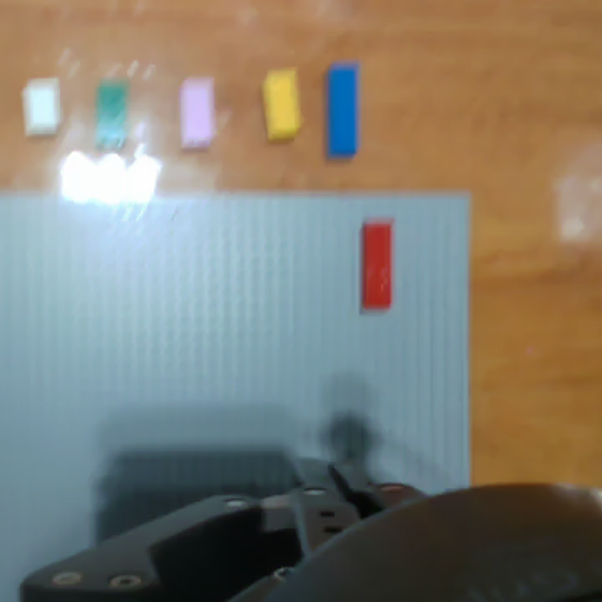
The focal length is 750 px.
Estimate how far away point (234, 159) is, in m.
0.426
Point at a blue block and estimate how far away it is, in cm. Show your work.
Pixel: (345, 69)
Opposite edges: (343, 62), (343, 158)
Size in pixels = 158 - 62 = 96 px
Physical size ~ 5.2 cm
Depth = focal length * physical size / size in pixels = 750 * 5.2 / 96 = 40.6 cm
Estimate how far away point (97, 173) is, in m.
0.419
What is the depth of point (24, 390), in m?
0.412
